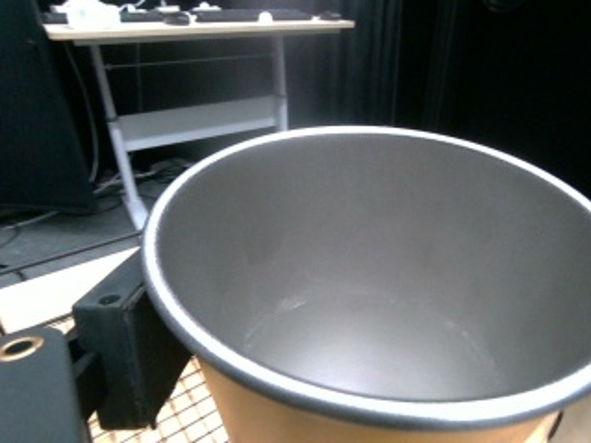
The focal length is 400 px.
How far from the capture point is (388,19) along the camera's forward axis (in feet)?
6.469

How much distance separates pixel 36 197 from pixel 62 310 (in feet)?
4.566

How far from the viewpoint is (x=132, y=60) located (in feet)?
5.775

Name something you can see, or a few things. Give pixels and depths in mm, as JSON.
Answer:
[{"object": "cup", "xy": [393, 295], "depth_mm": 133}]

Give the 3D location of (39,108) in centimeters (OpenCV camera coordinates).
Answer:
(-81.2, -36.1, 135.5)

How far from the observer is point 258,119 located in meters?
1.878

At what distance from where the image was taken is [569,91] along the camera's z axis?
3.414 feet

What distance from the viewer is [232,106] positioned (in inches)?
70.09

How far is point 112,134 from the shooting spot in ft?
5.278

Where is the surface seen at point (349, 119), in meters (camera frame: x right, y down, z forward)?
(0.311, -0.584, 2.286)

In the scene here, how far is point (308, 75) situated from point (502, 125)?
1.210m

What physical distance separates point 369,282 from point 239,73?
2038 millimetres

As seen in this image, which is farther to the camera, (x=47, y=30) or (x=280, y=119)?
(x=280, y=119)

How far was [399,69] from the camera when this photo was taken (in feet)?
4.765

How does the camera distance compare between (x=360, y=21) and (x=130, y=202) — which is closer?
(x=130, y=202)

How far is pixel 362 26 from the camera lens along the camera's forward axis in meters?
2.022

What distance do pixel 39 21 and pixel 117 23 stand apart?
202 mm
